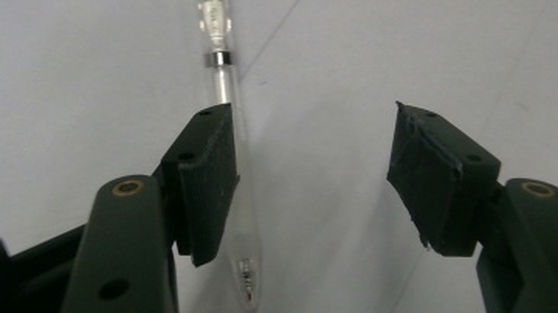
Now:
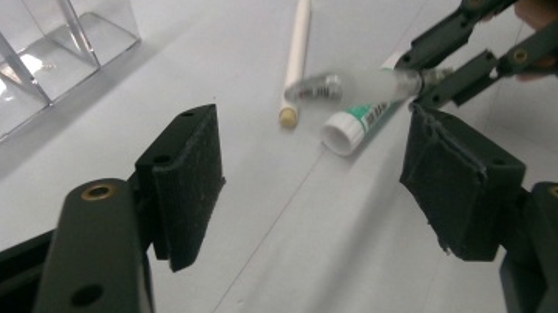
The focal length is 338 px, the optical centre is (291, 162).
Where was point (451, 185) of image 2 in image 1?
on the gripper
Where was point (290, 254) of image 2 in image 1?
[324, 31]
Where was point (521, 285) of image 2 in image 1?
on the gripper
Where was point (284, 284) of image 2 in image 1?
[316, 66]
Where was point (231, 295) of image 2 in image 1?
[248, 78]
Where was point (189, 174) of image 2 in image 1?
on the gripper
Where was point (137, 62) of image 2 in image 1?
out of view
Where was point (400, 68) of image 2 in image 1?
moved
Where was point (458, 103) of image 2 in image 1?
moved
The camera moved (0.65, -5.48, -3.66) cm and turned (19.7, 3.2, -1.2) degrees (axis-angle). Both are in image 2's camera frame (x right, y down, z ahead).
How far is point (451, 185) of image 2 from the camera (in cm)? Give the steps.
Match in image 1: it moves with the camera, so can't triangulate
Depth ≈ 8.7 cm
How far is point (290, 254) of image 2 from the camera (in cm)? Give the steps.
Match in image 1: (324, 31)
Lens distortion: small
Without the rotation = (324, 31) rotated by (-19.7, -3.2, 1.2) degrees = (305, 154)
Parallax in y = 154 − 254 = -100 px
Pixels from centre = 154 − 162 = -8 px
Depth = (focal length × move down − pixels from centre × move ahead) / parallax = (338 × (-5.48) − (-8) × (-3.66)) / (-100) = (-1852.24 − 29.28) / (-100) = -1881.52 / (-100) = 18.8 cm
